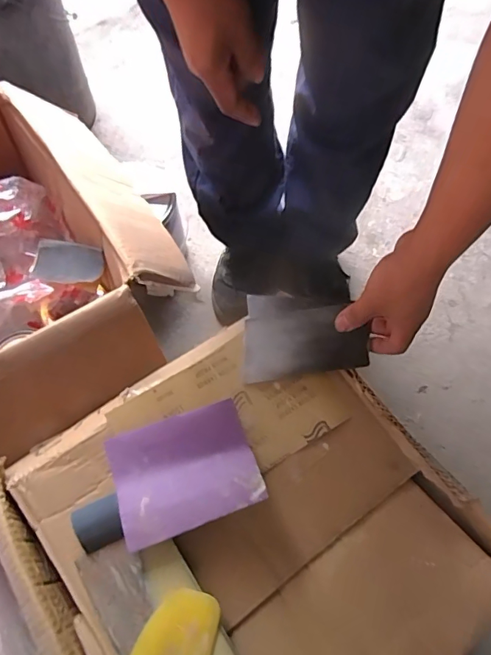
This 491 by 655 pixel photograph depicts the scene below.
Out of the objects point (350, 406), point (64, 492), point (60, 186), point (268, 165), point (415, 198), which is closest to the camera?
point (64, 492)

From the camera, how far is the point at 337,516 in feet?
1.532

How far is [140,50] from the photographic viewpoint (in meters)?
1.233

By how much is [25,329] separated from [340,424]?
1.781 feet

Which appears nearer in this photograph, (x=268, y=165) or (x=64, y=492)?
(x=64, y=492)

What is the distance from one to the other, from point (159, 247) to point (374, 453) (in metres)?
0.368

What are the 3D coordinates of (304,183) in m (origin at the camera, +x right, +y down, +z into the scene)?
(0.092, -0.223, 0.739)

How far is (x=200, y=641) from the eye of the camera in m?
0.384

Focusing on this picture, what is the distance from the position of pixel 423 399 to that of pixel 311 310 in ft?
1.356

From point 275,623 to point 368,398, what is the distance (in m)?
0.241

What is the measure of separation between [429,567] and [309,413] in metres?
0.190

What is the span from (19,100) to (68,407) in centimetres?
44.0

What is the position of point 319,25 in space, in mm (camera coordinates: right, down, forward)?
(84, -339, 546)

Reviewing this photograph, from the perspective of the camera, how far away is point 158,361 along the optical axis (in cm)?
53.7

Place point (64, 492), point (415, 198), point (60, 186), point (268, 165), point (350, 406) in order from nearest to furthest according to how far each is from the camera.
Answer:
point (64, 492), point (350, 406), point (60, 186), point (268, 165), point (415, 198)

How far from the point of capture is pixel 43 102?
0.690m

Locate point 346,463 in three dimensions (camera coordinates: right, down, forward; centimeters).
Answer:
(10.8, 14.6, 48.0)

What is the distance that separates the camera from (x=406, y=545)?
452 mm

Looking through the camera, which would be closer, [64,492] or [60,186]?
[64,492]

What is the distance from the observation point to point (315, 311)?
513 millimetres

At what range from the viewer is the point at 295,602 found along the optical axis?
43.0 centimetres

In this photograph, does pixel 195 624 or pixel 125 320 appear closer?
pixel 195 624

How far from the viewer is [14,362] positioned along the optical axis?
1.540 ft
